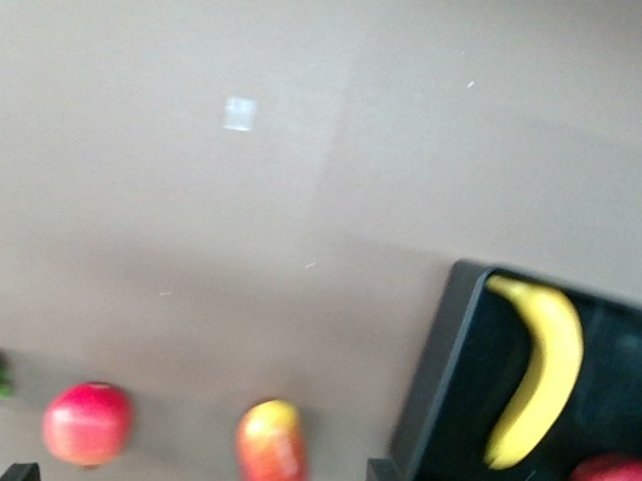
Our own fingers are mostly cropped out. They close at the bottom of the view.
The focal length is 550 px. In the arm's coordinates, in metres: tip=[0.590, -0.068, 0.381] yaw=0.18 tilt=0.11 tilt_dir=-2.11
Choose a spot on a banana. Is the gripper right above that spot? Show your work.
Banana: at (548, 315)
Spot straight below the gripper: (260, 261)
Gap right in the image ≈ 0.264 m
Gap up in the image ≈ -0.047 m
Image right, in the arm's axes = (cos(yaw), sin(yaw)) = (cos(0.18), sin(0.18)) = (0.984, 0.179)
Image up, in the arm's axes = (-sin(yaw), cos(yaw)) = (-0.179, 0.984)
Move = gap right * image right + gap up * image up = 0.264 * (0.984, 0.179) + (-0.047) * (-0.179, 0.984) = (0.268, 0.001) m
New position = tip + move = (0.590, -0.068) + (0.268, 0.001) = (0.858, -0.067) m
Length of the move = sqrt(0.268^2 + 0.001^2) = 0.268 m
Lined up (within 0.02 m)? 0.268 >= 0.02, so no
